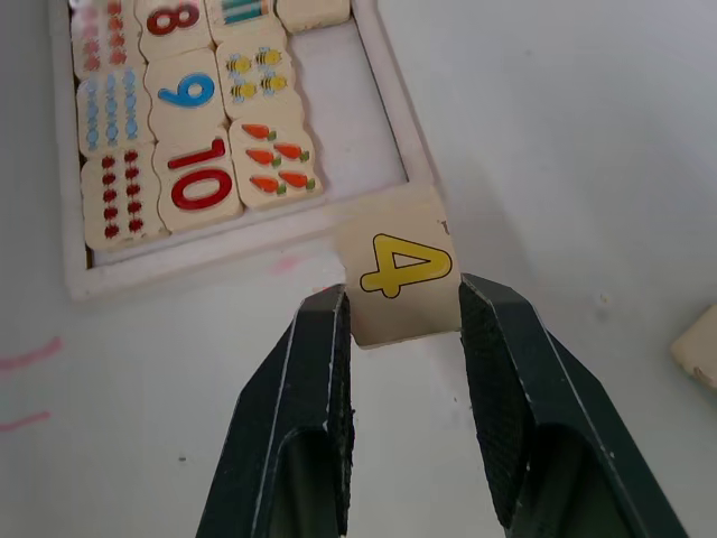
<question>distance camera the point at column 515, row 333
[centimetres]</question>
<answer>7.1 cm</answer>
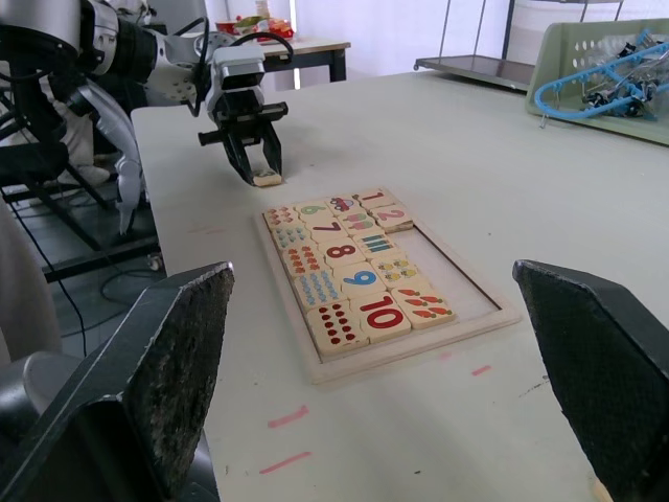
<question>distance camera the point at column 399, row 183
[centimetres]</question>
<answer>40.8 cm</answer>
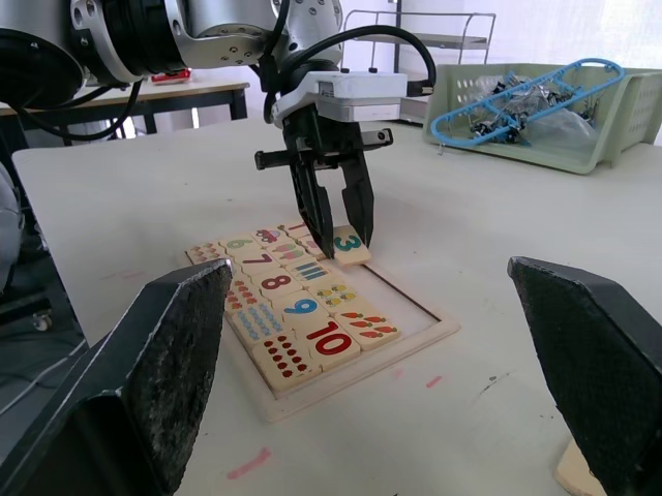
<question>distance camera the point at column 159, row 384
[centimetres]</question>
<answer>6.4 cm</answer>
